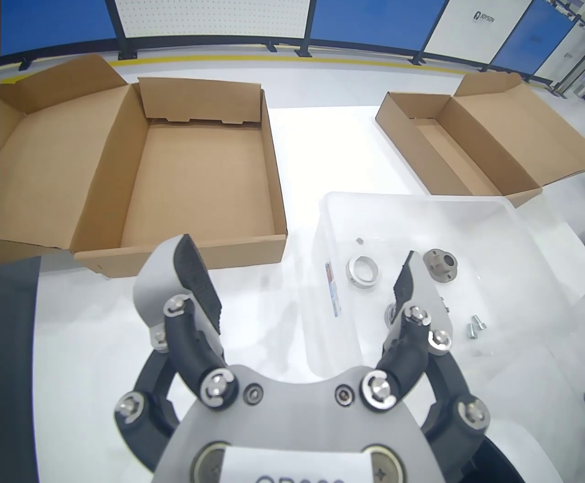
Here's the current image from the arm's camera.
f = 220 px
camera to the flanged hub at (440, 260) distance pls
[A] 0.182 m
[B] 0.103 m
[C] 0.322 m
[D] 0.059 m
[C] 0.322 m
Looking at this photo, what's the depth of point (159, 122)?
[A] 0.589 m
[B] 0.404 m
[B] 0.404 m
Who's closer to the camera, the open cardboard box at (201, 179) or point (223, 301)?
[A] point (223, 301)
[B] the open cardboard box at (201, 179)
[A] point (223, 301)
